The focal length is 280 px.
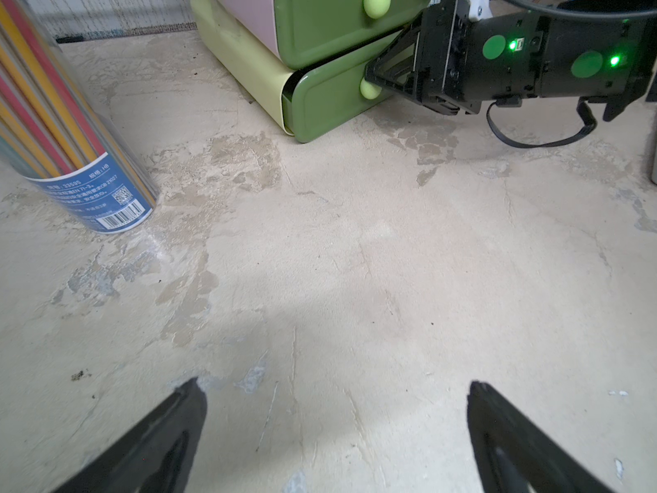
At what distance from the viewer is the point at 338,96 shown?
29.6 centimetres

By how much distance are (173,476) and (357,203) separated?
9.17 inches

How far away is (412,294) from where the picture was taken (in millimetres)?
237

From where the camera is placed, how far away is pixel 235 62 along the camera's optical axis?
0.303m

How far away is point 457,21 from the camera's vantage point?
203 mm

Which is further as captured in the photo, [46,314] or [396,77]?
[396,77]

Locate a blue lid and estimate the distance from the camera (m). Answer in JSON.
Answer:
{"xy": [99, 196], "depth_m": 0.216}

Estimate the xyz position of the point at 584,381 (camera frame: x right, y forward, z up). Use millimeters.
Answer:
(200, 210, -99)

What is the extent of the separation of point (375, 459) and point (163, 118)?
37.0 centimetres

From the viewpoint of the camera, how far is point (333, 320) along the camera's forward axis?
0.225m

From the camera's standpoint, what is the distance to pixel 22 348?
20.8 cm

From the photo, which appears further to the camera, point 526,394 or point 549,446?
point 526,394

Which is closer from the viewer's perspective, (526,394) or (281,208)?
(526,394)

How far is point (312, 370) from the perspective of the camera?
0.207 meters

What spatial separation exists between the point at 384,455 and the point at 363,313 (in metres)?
0.090

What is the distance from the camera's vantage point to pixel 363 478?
17.9 cm

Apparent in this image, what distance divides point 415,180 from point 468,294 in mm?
123

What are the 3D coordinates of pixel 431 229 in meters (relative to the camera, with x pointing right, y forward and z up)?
(0.102, 0.267, 0.016)
